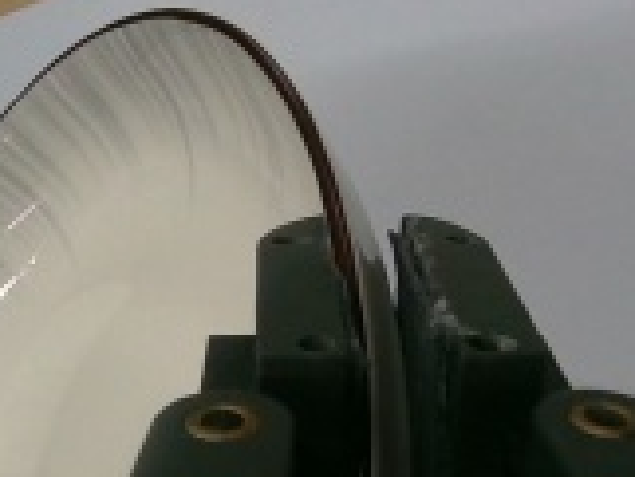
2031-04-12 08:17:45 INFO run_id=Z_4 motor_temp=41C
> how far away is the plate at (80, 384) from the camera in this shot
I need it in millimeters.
Its depth is about 183 mm.
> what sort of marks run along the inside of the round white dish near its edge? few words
faint grey brushed streaks
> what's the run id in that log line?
the run id is Z_4.
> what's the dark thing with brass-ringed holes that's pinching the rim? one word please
gripper
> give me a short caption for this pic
robot gripper holding a white dish
